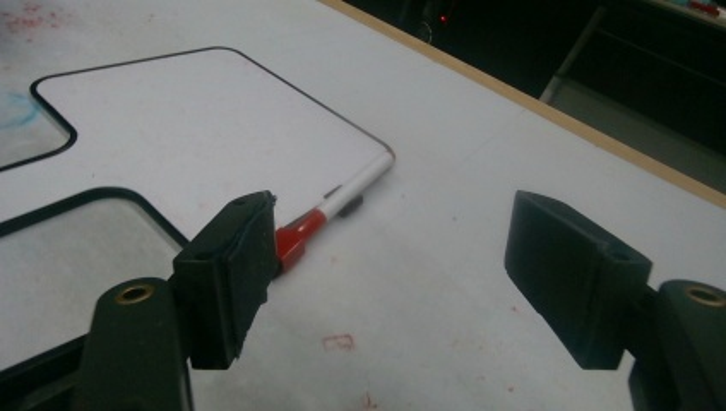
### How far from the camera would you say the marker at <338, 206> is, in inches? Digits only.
8.8

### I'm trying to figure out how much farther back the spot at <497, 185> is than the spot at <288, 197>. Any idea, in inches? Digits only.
2.6

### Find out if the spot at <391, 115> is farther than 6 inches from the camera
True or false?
True

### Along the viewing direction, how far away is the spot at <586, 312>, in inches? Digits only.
2.9

